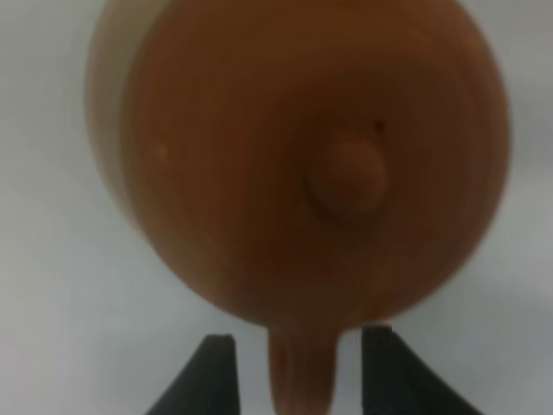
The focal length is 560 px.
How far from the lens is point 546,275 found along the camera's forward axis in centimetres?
19.4

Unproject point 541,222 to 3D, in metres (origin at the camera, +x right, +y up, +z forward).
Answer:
(0.088, -0.005, 0.188)

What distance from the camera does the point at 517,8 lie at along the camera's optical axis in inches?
6.54

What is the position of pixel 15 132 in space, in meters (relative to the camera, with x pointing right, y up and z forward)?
(-0.069, 0.020, 0.148)

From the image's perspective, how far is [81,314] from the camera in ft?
0.541

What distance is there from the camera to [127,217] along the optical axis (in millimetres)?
159

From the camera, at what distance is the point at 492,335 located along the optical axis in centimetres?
19.6

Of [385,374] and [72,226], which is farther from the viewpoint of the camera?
[72,226]

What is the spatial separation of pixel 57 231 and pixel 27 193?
0.013 metres

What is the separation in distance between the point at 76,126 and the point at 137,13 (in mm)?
34

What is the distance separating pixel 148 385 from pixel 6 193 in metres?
0.072

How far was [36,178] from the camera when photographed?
152 millimetres

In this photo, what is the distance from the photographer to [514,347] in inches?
7.87

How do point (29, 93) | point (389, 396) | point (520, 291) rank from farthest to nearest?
point (520, 291), point (29, 93), point (389, 396)

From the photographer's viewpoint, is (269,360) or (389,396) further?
(269,360)

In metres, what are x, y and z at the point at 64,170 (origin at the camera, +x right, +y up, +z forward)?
(-0.058, 0.010, 0.153)

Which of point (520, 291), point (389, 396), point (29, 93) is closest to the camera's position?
point (389, 396)

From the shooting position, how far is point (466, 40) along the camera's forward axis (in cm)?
16.4

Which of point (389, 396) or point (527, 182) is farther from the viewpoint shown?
point (527, 182)

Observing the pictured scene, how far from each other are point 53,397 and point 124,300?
0.038 metres

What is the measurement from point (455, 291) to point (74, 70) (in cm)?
13.6

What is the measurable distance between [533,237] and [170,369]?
12.6 centimetres

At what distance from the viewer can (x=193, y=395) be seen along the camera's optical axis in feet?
0.295
